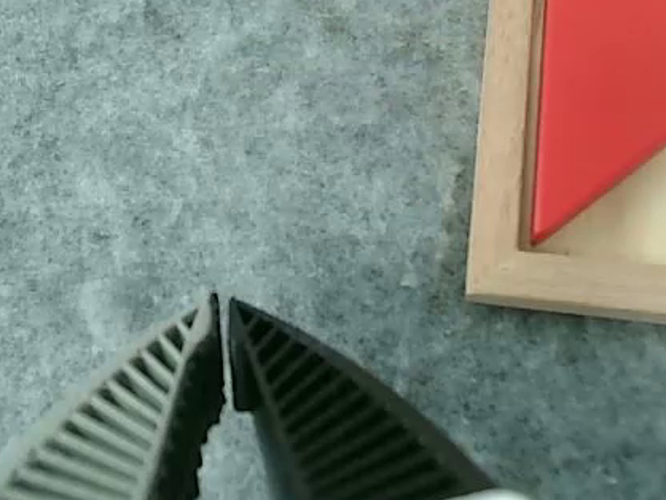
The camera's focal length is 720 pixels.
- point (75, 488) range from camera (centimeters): 9
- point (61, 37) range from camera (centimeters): 19
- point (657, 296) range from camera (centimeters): 14
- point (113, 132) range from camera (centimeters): 18
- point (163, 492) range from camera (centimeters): 9
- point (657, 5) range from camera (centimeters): 16
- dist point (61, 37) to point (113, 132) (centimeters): 3
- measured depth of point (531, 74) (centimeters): 16
